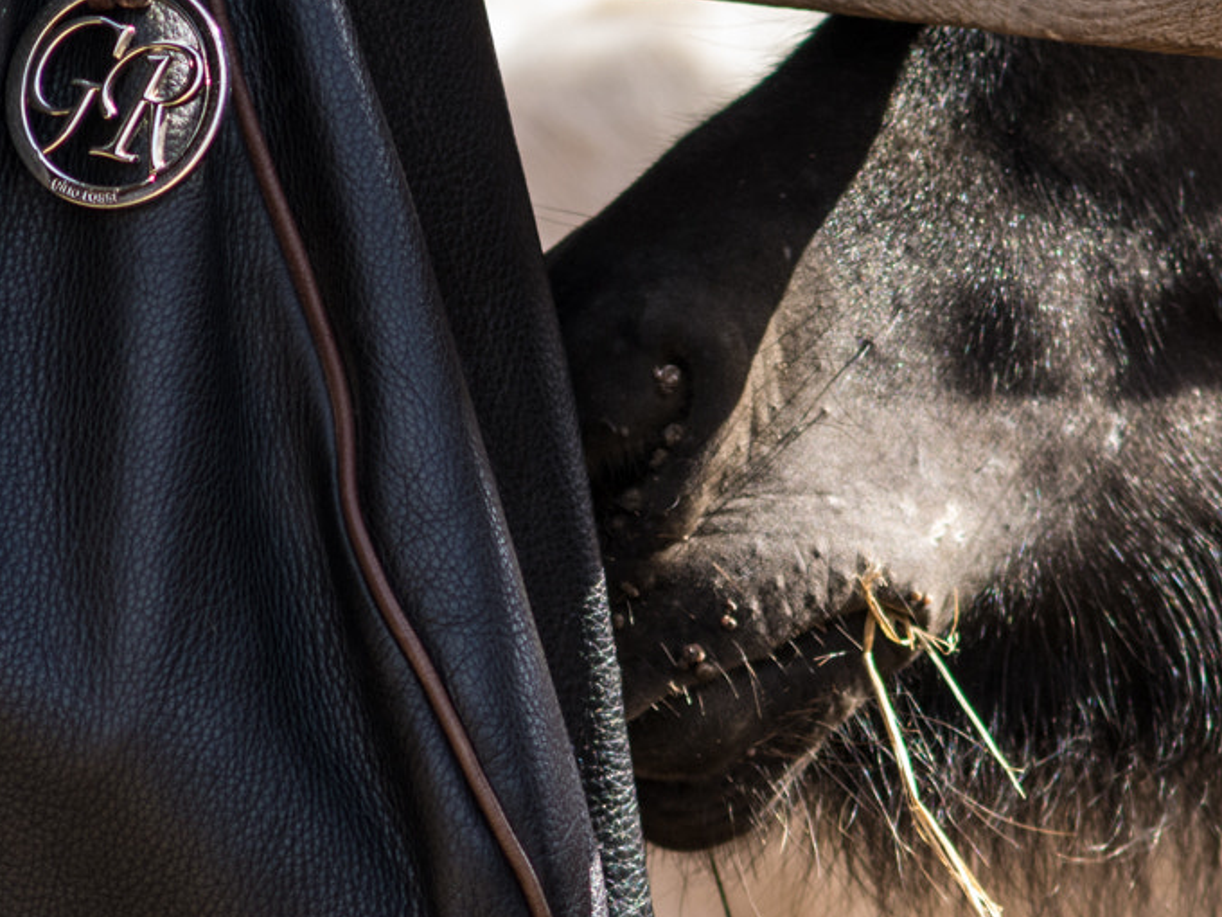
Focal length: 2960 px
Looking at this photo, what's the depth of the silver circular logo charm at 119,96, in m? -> 0.52 metres from the camera.
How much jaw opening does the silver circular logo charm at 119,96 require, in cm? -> Maybe 4 centimetres.
